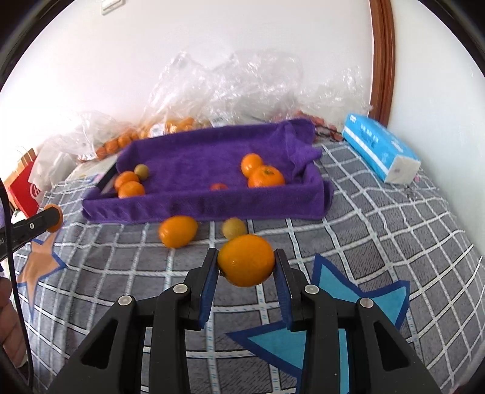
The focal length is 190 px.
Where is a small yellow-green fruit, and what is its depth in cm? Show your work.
Pixel: (233, 227)
Endpoints: (222, 231), (245, 223)
Size in pixels = sqrt((245 - 222)^2 + (231 - 223)^2) = 24 px
True size: about 2.4 cm
Depth = focal length * true size / size in pixels = 190 * 2.4 / 24 = 19.0 cm
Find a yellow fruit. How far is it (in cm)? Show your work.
Pixel: (246, 259)
Endpoints: (220, 269), (273, 252)
Size in pixels = sqrt((273 - 220)^2 + (269 - 252)^2) = 56 px
True size: about 3.2 cm
Depth = focal length * true size / size in pixels = 190 * 3.2 / 56 = 10.9 cm
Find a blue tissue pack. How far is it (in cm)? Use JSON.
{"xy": [396, 164], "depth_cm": 20.8}
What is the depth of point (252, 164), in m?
0.244
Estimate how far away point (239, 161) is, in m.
0.292
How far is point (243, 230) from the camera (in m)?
0.182
